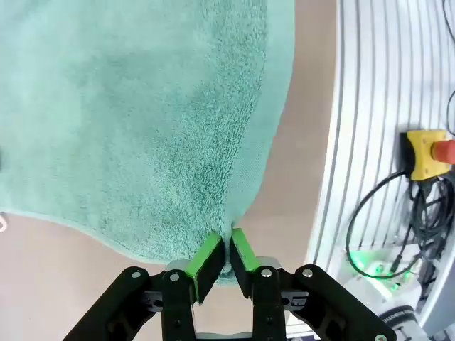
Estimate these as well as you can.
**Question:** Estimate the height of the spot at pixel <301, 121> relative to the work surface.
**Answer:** It's 0.0 cm up.

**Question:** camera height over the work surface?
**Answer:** The camera is at 22.5 cm.

